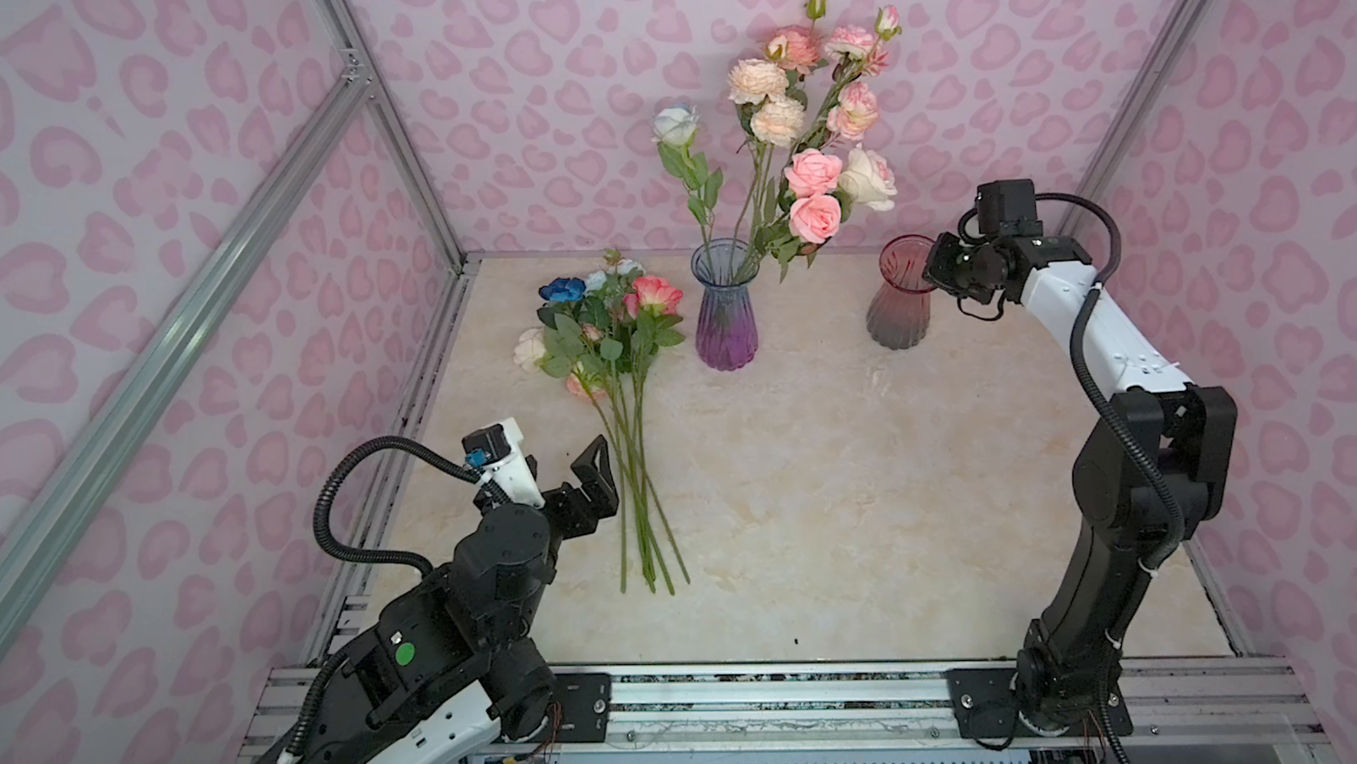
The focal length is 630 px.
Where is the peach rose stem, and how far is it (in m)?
(760, 92), 0.786 m
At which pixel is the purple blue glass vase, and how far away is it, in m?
(727, 266), 0.961 m
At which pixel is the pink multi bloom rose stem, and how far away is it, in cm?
(850, 109), 76.7 cm
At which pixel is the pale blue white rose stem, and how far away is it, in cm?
(675, 129), 84.9 cm
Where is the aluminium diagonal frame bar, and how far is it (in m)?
(246, 230), 0.716 m
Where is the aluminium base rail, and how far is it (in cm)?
(705, 707), 76.5 cm
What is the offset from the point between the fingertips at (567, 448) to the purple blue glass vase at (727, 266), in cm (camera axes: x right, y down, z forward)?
18.1, -22.0, 25.0
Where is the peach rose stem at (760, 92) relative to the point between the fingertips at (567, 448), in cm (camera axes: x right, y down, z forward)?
22.1, -42.6, 7.5
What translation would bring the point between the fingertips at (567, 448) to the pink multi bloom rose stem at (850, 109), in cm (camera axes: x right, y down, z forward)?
33.0, -39.9, 5.5
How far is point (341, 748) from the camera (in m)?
0.46
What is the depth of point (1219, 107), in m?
0.86
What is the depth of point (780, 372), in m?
1.06
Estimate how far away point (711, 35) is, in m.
0.95
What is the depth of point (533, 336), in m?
1.04
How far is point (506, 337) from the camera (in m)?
1.12
